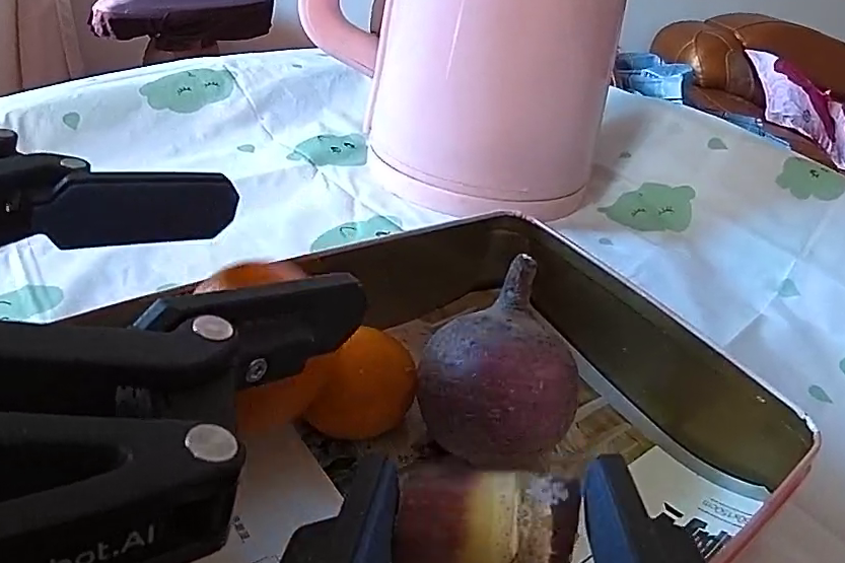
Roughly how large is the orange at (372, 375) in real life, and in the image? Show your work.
Physical size ≈ 3.4 cm
Edge pixels: (342, 438), (392, 337)
Size in pixels = sqrt((392 - 342)^2 + (438 - 337)^2) = 113 px
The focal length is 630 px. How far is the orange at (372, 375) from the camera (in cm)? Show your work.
Depth = focal length * physical size / size in pixels = 630 * 3.4 / 113 = 19.0 cm
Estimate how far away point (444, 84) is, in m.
0.309
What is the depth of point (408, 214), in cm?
32.0
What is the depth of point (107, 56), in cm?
185.4
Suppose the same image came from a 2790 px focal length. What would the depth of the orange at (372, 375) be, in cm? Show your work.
Depth = focal length * physical size / size in pixels = 2790 * 3.4 / 113 = 83.9 cm
